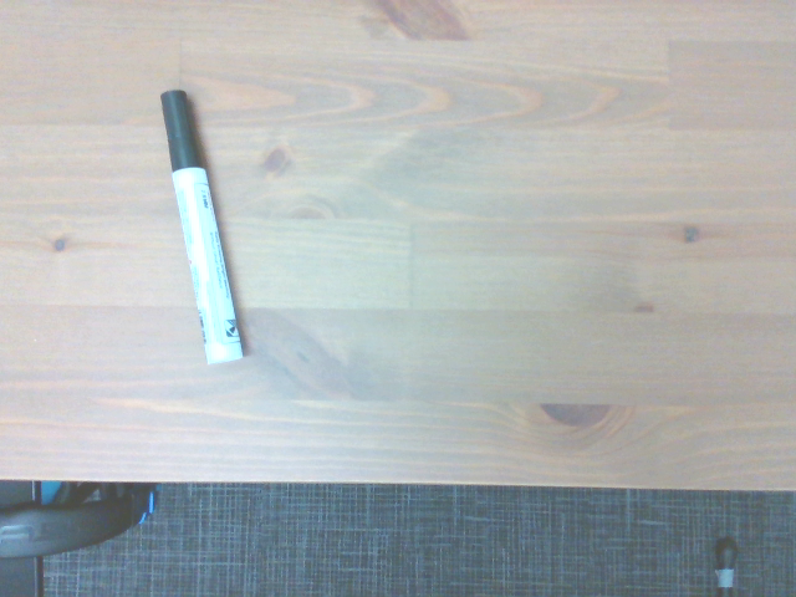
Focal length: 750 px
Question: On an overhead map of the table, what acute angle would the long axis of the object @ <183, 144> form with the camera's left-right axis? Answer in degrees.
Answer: 79°

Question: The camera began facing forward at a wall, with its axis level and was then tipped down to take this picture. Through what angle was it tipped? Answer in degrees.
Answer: 88°

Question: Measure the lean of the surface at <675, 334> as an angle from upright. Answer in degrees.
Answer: 90°

